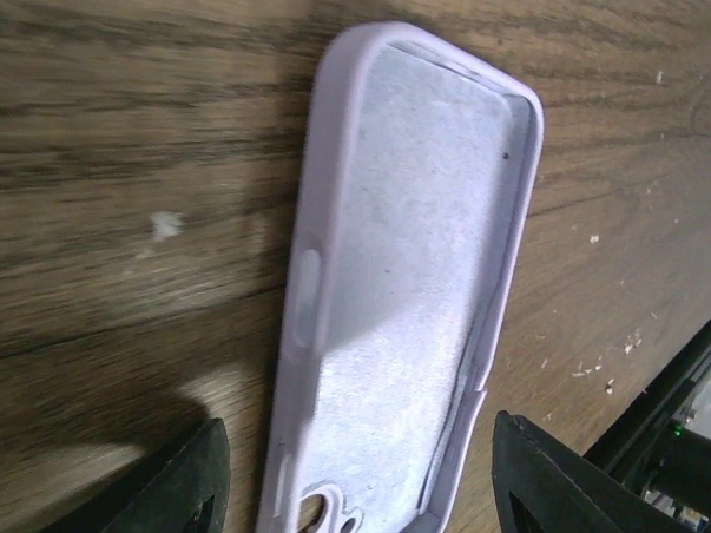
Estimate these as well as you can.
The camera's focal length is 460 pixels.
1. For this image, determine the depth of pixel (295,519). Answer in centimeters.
From the viewpoint of this photo, pixel (295,519) is 10.1 cm away.
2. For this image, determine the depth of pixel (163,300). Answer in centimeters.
From the viewpoint of this photo, pixel (163,300) is 8.1 cm away.
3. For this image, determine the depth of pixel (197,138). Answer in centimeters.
From the viewpoint of this photo, pixel (197,138) is 7.8 cm away.
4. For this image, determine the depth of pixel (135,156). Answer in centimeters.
From the viewpoint of this photo, pixel (135,156) is 7.2 cm away.
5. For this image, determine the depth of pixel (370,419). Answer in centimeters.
From the viewpoint of this photo, pixel (370,419) is 12.4 cm away.
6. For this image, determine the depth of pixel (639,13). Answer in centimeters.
From the viewpoint of this photo, pixel (639,13) is 17.7 cm away.
